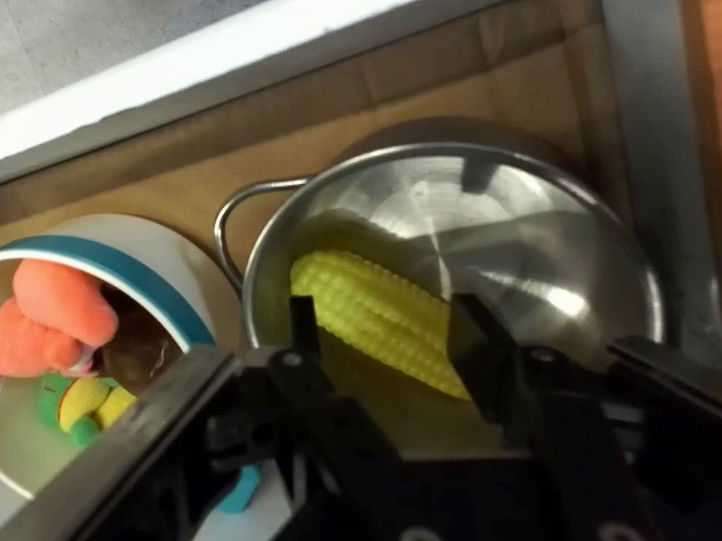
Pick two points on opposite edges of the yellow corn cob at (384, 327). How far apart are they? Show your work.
True span ≈ 3.1 cm
Edges: (369, 356), (409, 280)
Span in pixels = √((409 - 369)² + (356 - 280)²) = 86 px
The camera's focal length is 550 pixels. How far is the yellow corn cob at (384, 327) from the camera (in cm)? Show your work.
Distance from the camera = focal length · true span / span in pixels = 550 · 3.1 / 86 = 19.8 cm
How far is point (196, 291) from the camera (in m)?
0.21
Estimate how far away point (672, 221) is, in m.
0.14
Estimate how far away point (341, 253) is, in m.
0.20
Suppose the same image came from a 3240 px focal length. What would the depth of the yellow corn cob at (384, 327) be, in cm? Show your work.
Distance from the camera = focal length · true span / span in pixels = 3240 · 3.1 / 86 = 116.8 cm
